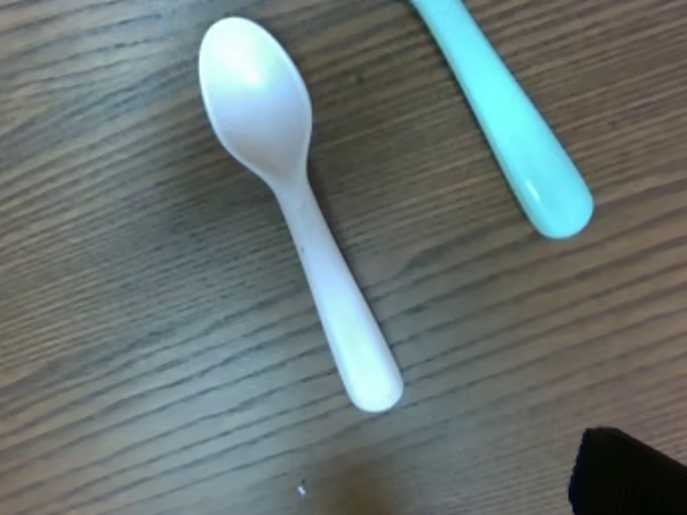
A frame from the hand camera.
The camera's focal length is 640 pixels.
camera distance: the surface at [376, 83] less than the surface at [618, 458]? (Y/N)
N

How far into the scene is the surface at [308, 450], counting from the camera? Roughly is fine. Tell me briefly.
The surface at [308, 450] sits about 272 mm away.

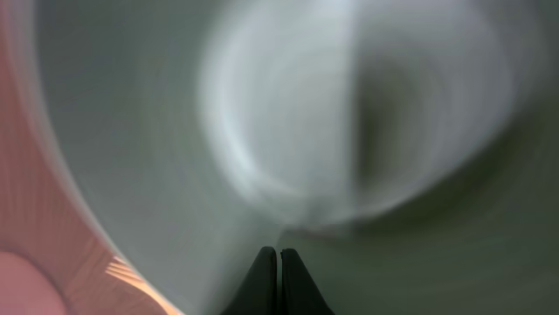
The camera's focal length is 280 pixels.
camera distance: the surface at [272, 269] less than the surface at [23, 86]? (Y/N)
Y

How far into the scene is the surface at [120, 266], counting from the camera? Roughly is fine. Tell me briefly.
The surface at [120, 266] sits about 201 mm away.

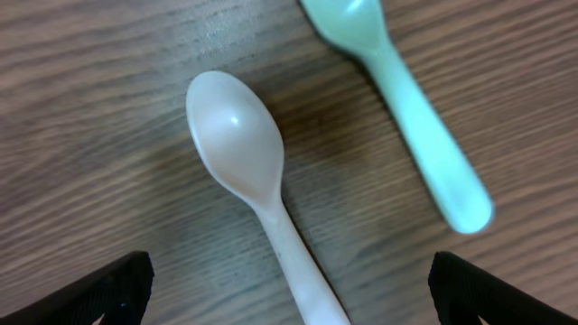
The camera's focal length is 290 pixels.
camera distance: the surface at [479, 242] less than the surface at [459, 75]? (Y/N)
N

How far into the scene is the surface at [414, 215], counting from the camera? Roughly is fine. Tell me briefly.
The surface at [414, 215] sits about 144 mm away.

